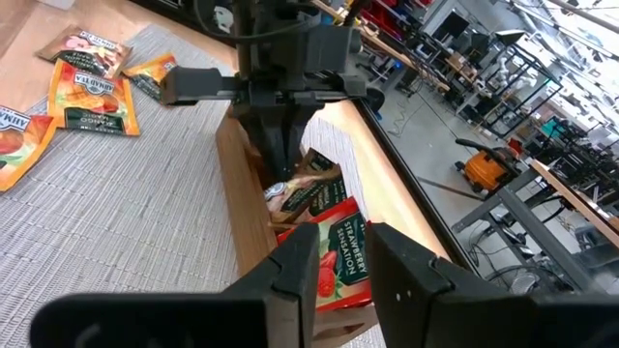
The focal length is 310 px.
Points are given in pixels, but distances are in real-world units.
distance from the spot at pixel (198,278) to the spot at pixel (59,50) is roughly 0.268 m
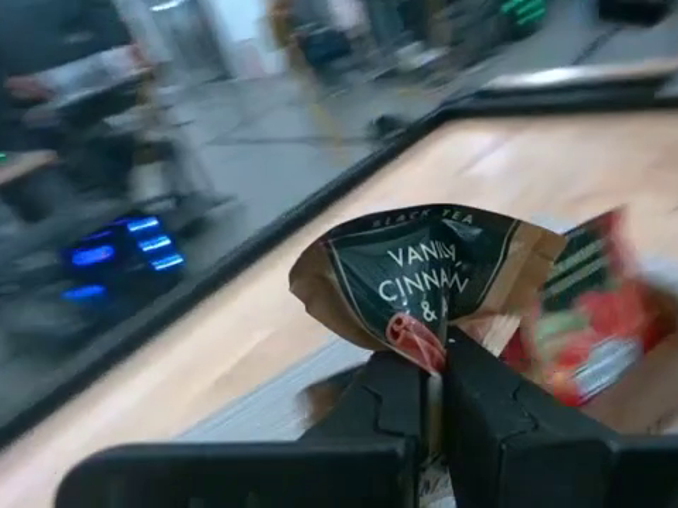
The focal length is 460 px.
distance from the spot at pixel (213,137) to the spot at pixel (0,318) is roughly 2.831 m
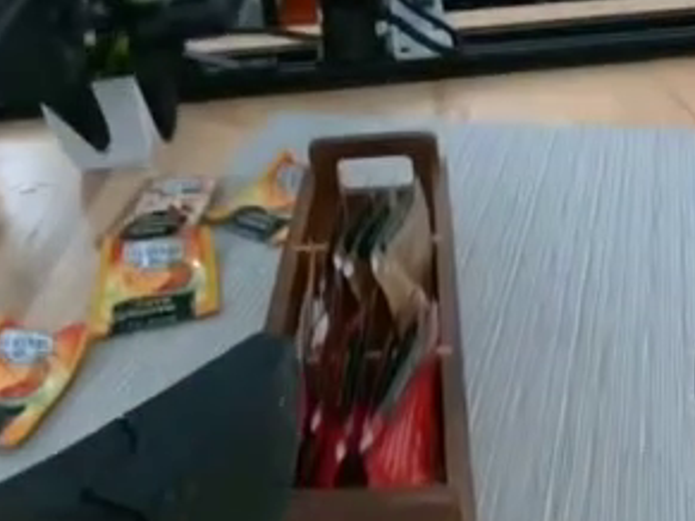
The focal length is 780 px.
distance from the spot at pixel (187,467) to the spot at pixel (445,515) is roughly 0.154 m
